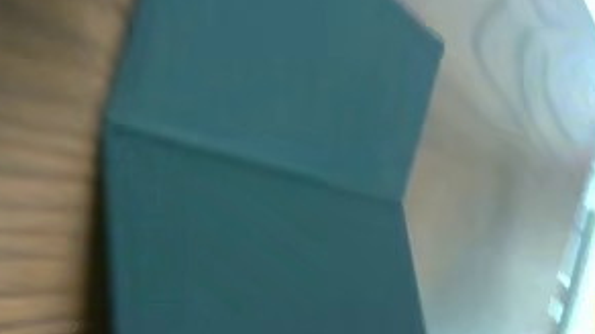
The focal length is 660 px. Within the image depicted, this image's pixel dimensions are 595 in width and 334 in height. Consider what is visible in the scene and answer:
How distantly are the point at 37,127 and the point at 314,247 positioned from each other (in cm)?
12.8

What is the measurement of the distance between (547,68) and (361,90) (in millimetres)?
317

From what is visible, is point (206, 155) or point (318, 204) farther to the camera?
point (318, 204)

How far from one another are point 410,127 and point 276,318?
0.144m

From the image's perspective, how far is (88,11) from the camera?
5.58 inches

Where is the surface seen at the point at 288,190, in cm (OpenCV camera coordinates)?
(-0.4, 0.8, 23.3)

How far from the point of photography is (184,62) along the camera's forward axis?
17.2 cm

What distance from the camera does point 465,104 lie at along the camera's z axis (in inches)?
15.26

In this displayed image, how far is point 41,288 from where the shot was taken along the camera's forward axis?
14.8cm

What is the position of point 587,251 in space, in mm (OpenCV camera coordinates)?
(413, 122, 1023)

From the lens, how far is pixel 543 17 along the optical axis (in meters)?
0.487

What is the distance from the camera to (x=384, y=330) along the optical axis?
276 mm

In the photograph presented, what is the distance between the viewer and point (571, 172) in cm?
74.8

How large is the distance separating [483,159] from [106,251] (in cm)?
32.9

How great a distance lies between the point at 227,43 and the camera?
186 mm

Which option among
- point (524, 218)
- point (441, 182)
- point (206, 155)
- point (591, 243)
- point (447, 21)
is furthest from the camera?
point (591, 243)

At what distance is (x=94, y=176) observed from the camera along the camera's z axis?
0.508ft

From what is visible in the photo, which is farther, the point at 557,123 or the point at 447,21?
the point at 557,123

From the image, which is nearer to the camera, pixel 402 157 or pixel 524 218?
pixel 402 157

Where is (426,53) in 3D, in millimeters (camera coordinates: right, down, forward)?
(59, -53, 321)

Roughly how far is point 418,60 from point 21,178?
21.6 cm

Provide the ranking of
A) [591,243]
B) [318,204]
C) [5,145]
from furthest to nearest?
[591,243] → [318,204] → [5,145]

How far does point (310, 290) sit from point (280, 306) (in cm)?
2.2
